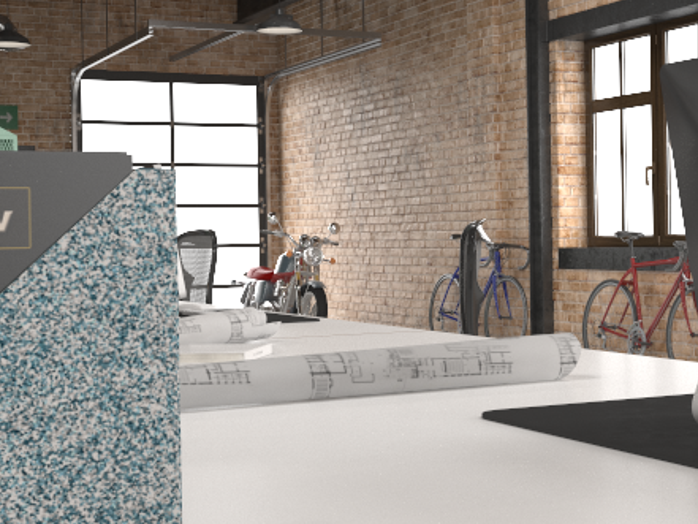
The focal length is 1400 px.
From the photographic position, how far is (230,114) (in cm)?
1671

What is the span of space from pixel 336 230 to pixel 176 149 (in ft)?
11.5

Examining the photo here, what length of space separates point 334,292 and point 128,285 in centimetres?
1453

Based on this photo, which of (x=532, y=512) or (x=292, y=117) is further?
(x=292, y=117)

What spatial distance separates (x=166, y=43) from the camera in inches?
646

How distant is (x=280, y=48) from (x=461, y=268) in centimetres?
1195

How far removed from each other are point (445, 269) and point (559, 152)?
87.6 inches

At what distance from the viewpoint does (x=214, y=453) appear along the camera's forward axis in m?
1.71

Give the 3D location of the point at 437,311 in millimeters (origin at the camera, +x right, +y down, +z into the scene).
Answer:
(830, 457, 13068)

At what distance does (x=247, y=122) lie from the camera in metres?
16.8

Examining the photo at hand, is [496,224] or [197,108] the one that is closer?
[496,224]

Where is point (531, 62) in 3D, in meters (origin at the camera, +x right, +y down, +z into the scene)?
(1.47, -1.62, 11.25)

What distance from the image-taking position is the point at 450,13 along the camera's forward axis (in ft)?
41.6

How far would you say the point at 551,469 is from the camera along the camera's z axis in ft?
5.00

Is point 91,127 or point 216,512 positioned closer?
point 216,512

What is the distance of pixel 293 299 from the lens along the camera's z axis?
13.5m

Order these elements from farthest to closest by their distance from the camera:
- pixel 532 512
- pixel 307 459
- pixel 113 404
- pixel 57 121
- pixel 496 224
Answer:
pixel 57 121
pixel 496 224
pixel 307 459
pixel 532 512
pixel 113 404

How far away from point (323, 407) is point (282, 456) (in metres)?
0.47

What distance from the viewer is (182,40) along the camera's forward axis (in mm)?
16470

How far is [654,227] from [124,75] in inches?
311

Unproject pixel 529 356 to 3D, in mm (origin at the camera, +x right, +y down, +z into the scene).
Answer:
(311, 163, 2398)

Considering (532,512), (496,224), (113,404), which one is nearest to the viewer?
(113,404)

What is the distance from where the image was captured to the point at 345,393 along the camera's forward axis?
88.7 inches
